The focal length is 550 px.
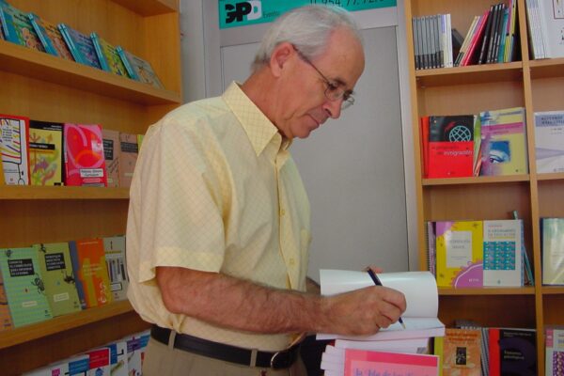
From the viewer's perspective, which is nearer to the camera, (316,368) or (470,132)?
(316,368)

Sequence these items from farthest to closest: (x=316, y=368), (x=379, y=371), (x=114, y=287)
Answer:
(x=114, y=287) → (x=316, y=368) → (x=379, y=371)

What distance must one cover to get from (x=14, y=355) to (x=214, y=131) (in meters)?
1.48

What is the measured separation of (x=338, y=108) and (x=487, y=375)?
169cm

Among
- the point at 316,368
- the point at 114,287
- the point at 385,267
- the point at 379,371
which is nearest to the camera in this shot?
the point at 379,371

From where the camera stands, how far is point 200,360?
3.86ft

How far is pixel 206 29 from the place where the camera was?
3.39m

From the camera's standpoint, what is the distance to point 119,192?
2.39 m

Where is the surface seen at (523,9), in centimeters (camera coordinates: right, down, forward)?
(107, -79, 244)

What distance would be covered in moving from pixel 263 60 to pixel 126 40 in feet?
5.81

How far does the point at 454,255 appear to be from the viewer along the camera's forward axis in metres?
2.52

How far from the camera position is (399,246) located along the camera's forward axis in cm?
300

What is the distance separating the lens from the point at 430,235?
2562 millimetres

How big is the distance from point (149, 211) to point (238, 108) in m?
0.35

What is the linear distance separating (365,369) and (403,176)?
82.2 inches

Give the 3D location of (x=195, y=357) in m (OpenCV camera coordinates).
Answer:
(-0.19, 0.36, 1.18)

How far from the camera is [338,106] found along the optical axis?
138cm

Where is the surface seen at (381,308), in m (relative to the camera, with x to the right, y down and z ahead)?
(0.19, 0.23, 1.06)

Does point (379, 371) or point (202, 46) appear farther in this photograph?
point (202, 46)

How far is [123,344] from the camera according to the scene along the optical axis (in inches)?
94.2

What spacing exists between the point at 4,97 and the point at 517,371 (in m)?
2.43

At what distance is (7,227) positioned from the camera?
2096 millimetres
